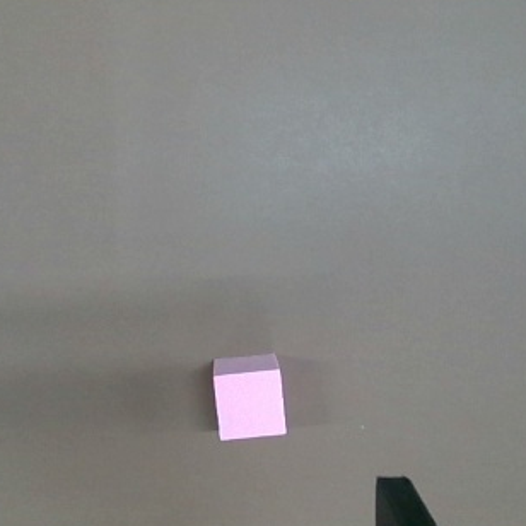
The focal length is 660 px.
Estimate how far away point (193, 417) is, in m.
0.653
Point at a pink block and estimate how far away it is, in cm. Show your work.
Pixel: (246, 379)
Opposite edges: (245, 358), (253, 436)
Span in the image = √((253 − 245)² + (436 − 358)²) = 78 px
Physical span ≈ 7.2 cm
Depth = focal length × physical span / span in the image = 660 × 7.2 / 78 = 60.9 cm
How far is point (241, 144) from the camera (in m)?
0.631
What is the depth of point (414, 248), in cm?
63.7
